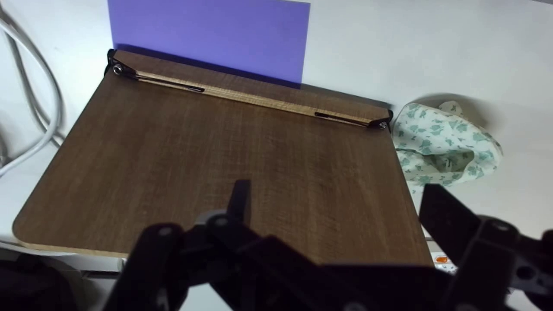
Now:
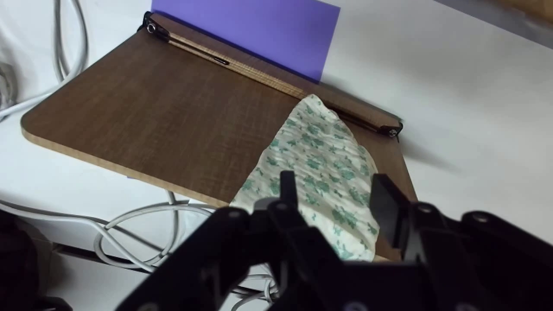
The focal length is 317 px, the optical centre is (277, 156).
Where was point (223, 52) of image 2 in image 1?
[196, 79]
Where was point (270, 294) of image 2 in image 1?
hidden
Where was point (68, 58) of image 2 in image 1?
[44, 108]
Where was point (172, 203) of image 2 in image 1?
hidden
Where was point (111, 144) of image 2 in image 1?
[103, 230]
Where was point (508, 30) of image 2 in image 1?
out of view
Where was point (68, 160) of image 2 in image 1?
hidden
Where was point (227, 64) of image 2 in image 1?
[202, 90]
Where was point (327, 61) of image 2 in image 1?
[305, 63]
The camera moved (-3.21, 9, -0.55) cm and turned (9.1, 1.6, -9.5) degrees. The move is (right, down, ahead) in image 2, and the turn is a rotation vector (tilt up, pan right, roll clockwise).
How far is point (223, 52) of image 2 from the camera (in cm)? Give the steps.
Match in image 1: (196, 79)
Lens distortion: small
With the camera's turn undone = (196, 79) rotated by (-9.1, -1.6, 9.5) degrees = (198, 118)
Shift in y = 118 - 52 = 66 px
Pixels from centre = 118 - 156 = -38 px
Depth = (focal length * move down - pixels from centre * move ahead) / shift = (317 * 9 - (-38) * (-0.55)) / 66 = (2853 - 20.9) / 66 = 2832.1 / 66 = 42.9 cm
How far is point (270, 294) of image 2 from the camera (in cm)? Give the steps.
Match in image 1: hidden, so can't triangulate
Depth ≈ 60.8 cm
